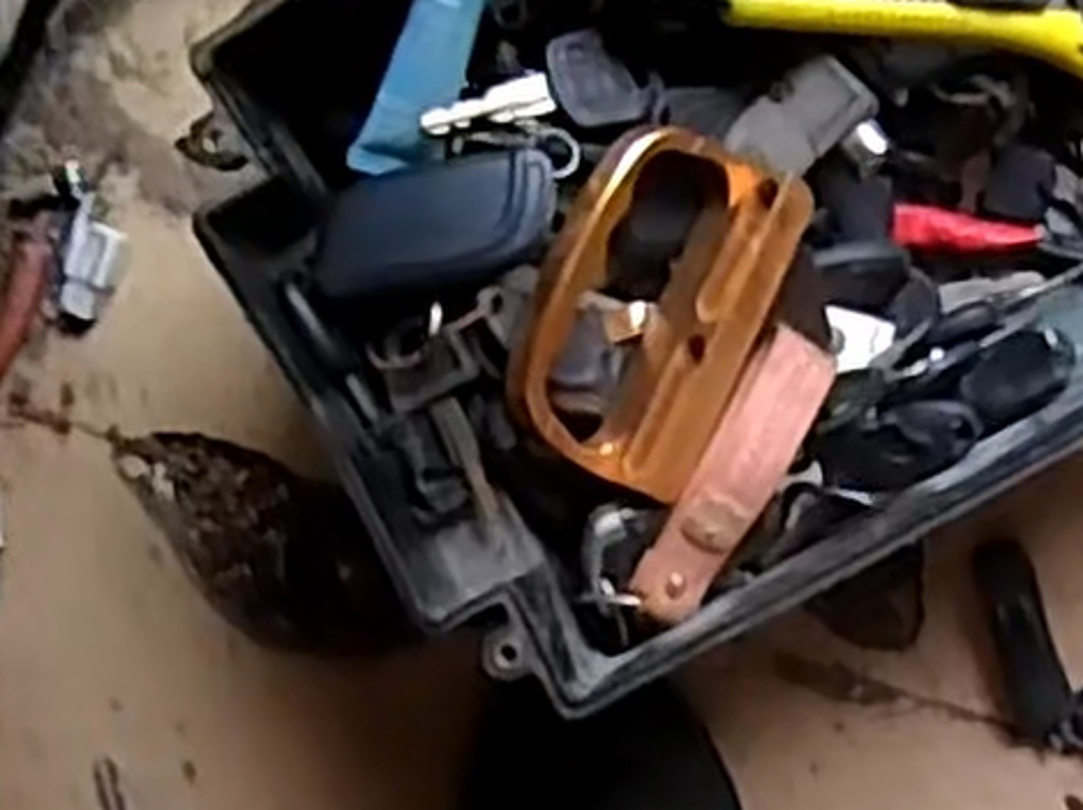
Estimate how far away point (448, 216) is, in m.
0.43
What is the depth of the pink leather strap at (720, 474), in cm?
45.3
